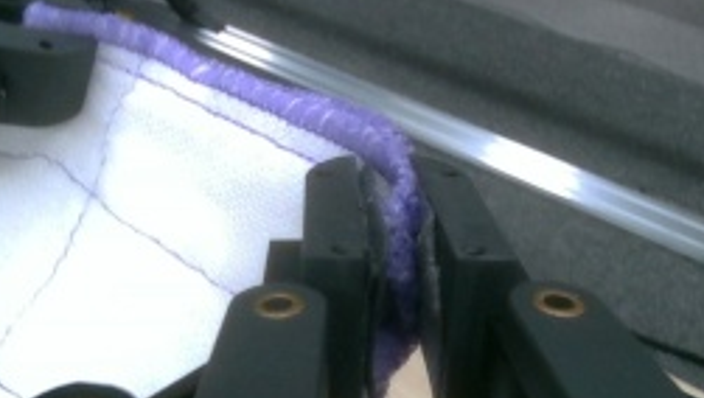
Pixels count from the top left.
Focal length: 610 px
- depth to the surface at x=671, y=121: 49.4 inches
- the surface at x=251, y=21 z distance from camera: 56.6 inches
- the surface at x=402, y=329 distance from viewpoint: 3.7 inches
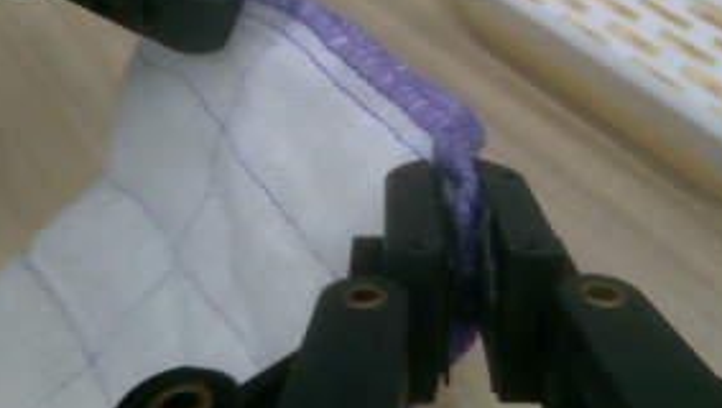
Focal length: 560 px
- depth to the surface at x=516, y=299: 3.0 inches
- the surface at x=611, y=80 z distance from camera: 7.0 inches
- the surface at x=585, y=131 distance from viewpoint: 7.6 inches
